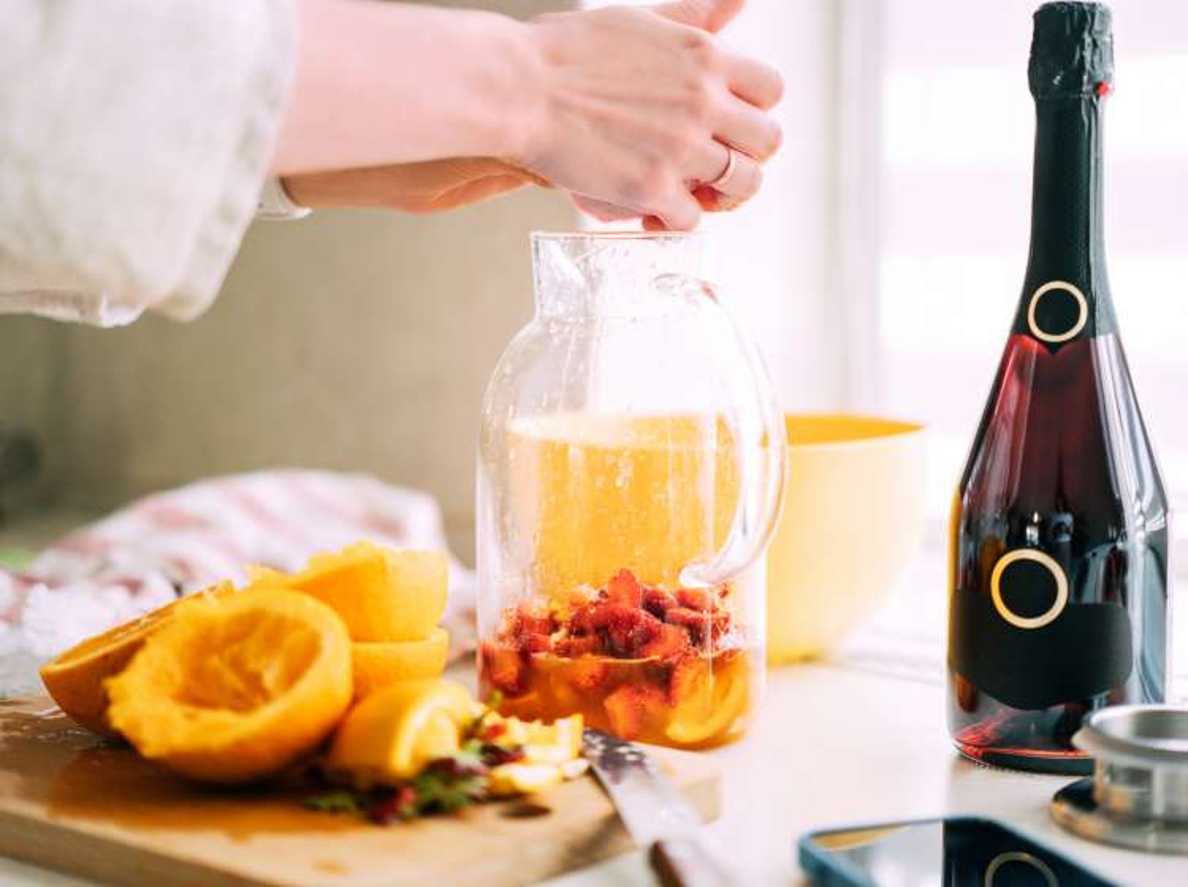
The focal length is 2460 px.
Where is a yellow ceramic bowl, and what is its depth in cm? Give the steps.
Position in the image: (843, 526)
Edges: (795, 659), (878, 418)
Size in the image = √((878 - 795)² + (659 - 418)²) = 255 px
Physical size ≈ 12.6 cm
Depth = focal length · physical size / size in the image = 2460 · 12.6 / 255 = 121.6 cm
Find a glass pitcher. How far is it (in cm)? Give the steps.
Position in the image: (629, 499)
Edges: (624, 238), (629, 737)
Size in the image = √((629 - 624)² + (737 - 238)²) = 499 px
Physical size ≈ 22.1 cm
Depth = focal length · physical size / size in the image = 2460 · 22.1 / 499 = 108.9 cm
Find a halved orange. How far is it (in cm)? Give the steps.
Position in the image: (235, 685)
Edges: (114, 726), (349, 647)
Size in the image = √((349 - 114)² + (726 - 647)²) = 248 px
Physical size ≈ 9.6 cm
Depth = focal length · physical size / size in the image = 2460 · 9.6 / 248 = 95.2 cm
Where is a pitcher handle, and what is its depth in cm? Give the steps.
Position in the image: (746, 445)
Edges: (708, 284), (750, 566)
Size in the image = √((750 - 708)² + (566 - 284)²) = 285 px
Physical size ≈ 11.9 cm
Depth = focal length · physical size / size in the image = 2460 · 11.9 / 285 = 102.7 cm
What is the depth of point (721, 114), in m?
1.056
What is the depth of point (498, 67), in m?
0.984
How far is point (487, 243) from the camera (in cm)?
163.1
